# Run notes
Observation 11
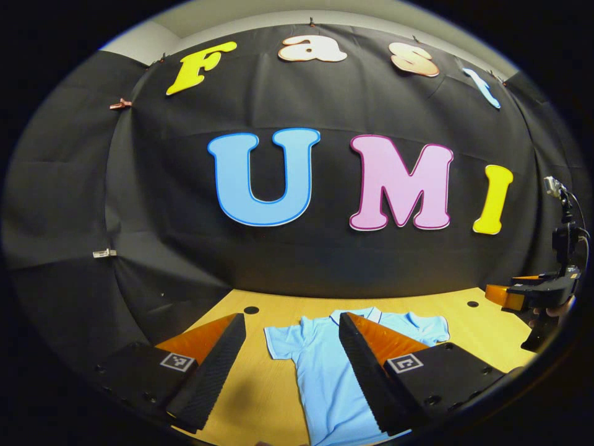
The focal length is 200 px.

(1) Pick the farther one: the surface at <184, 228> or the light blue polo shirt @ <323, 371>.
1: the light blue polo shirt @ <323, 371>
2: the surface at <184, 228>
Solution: 2
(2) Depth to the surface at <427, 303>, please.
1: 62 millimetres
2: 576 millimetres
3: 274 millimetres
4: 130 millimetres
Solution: 2
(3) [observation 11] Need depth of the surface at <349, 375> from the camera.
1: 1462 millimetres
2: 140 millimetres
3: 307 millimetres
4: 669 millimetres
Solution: 3
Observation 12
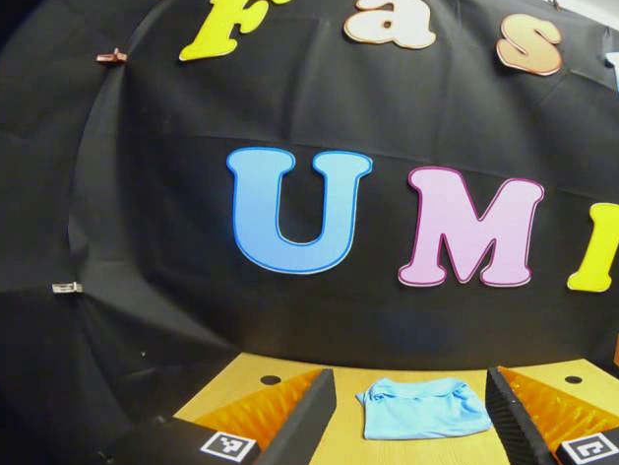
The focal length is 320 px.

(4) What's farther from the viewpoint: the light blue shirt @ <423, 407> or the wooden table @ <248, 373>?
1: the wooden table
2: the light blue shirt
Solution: 1
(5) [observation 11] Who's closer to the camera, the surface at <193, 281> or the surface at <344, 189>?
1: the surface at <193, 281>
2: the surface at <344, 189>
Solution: 2
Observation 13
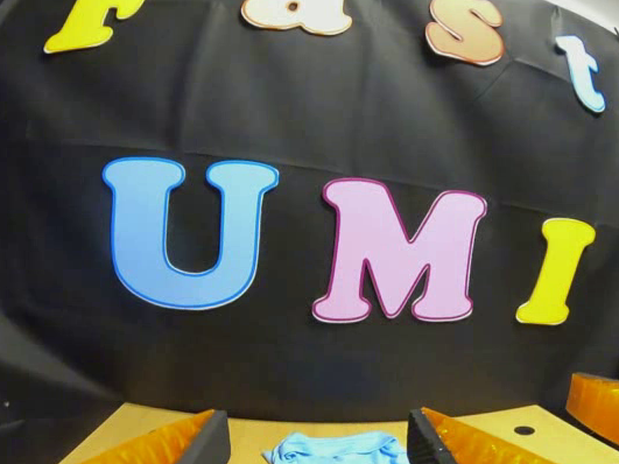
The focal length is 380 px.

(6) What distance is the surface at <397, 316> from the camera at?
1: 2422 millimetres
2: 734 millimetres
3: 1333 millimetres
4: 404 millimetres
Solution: 2
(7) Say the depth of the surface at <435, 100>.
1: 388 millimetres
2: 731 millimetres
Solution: 2
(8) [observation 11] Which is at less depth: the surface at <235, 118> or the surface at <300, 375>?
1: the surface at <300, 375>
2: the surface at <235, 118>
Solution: 1
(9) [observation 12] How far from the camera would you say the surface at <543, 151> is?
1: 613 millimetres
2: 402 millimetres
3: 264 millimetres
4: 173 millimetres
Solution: 1
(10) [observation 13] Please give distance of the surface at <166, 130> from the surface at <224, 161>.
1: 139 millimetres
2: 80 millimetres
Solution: 1
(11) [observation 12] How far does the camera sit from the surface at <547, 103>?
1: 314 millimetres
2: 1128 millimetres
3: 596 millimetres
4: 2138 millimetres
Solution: 3
